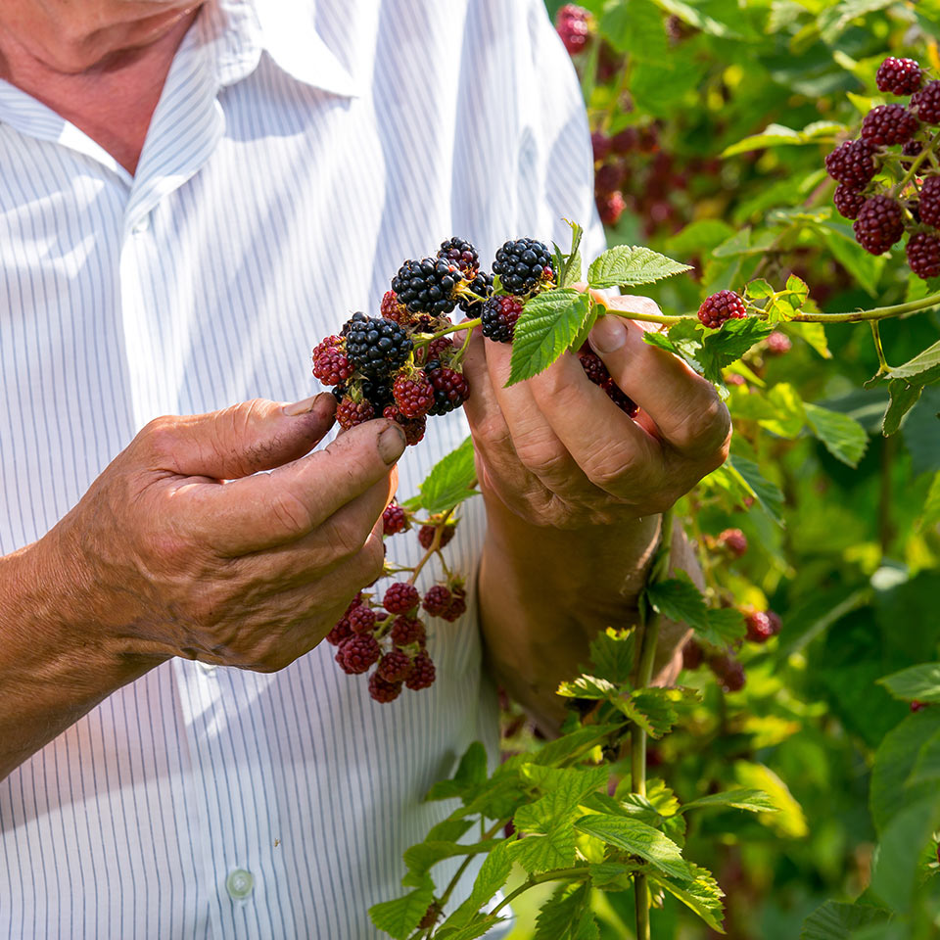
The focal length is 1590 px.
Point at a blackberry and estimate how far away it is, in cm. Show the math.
Location: (428, 285)
Edge pixels: (392, 285), (458, 285)
Size in the image = 458 - 392 = 66 px
True size ≈ 2.1 cm
Distance from the camera = focal length * true size / size in the image = 1590 * 2.1 / 66 = 50.6 cm
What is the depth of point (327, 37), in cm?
73.1
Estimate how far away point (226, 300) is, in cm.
67.1
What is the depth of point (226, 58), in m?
0.69
